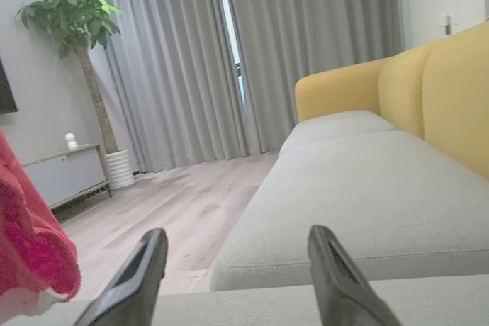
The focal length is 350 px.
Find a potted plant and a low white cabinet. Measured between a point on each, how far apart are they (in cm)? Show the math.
Potted plant: pixel (72, 5), depth ≈ 284.1 cm
Low white cabinet: pixel (62, 176), depth ≈ 257.6 cm
Gap in the image plane ≈ 144.2 cm
Depth gap = 284.1 - 257.6 = 26.5 cm
Total distance = sqrt(gap in the image plane^2 + depth gap^2) = sqrt(144.2^2 + 26.5^2) = 146.6 cm
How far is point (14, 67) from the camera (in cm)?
264.8
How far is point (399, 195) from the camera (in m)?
0.665
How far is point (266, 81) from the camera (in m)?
3.448
